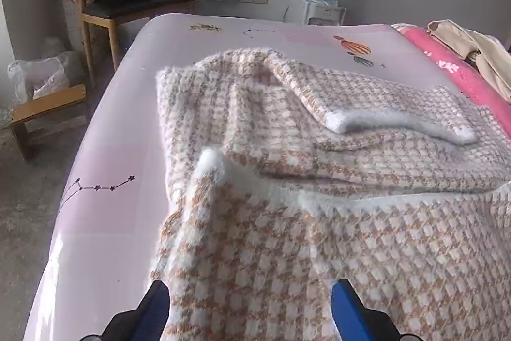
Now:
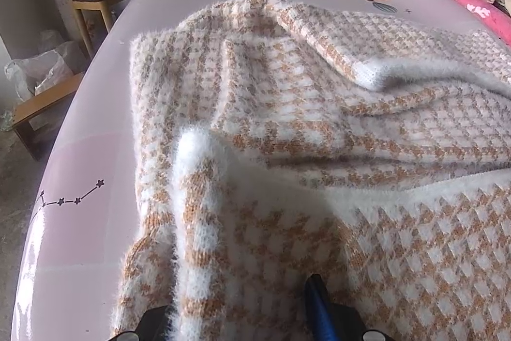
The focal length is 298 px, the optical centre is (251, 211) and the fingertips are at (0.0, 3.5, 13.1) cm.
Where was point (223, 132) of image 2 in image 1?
[232, 152]
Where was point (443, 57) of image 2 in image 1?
[398, 110]
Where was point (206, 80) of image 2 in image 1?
[217, 113]
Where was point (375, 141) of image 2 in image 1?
[333, 166]
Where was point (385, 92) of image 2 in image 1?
[347, 134]
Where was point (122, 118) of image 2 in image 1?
[148, 132]
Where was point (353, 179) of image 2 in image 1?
[317, 189]
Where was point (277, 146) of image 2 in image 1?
[267, 164]
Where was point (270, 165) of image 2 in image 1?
[262, 175]
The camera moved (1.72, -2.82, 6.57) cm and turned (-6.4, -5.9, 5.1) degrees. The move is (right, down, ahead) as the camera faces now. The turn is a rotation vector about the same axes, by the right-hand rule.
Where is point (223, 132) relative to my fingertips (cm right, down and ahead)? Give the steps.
In image 1: (232, 152)
Lens distortion: small
With the camera's turn undone = (232, 152) rotated by (6.4, 5.9, -5.1) degrees = (256, 117)
Parallax in x = 256 − 223 = 33 px
Pixels from centre = 256 − 251 = 5 px
Depth = (focal length × move right − pixels from centre × move ahead) / parallax = (298 × 1.72 − 5 × 6.57) / 33 = (512.56 − 32.85) / 33 = 479.71 / 33 = 14.5 cm
Right of the camera = (x − centre x) × depth / focal length = (223 − 251) × 14.5 / 298 = -1.4 cm
Down from the camera = (y − centre y) × depth / focal length = (132 − 211) × 14.5 / 298 = -3.8 cm
Offset = (right, down, depth) − fingertips = (-1.4, -3.8, 14.5) − (0.0, 3.5, 13.1) = (-1.4, -7.3, 1.4) cm
Would the fingertips close on that exact spot? no
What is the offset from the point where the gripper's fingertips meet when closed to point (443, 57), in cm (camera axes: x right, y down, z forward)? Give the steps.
In image 1: (398, 110)
Lens distortion: too large to triangulate
Depth by eye ≈ 17.4 cm
Right of the camera ≈ 15.1 cm
Down from the camera ≈ -12.1 cm
Offset = (right, down, depth) − fingertips = (15.1, -12.1, 17.4) − (0.0, 3.5, 13.1) = (15.1, -15.6, 4.3) cm
Would the fingertips close on that exact spot? no
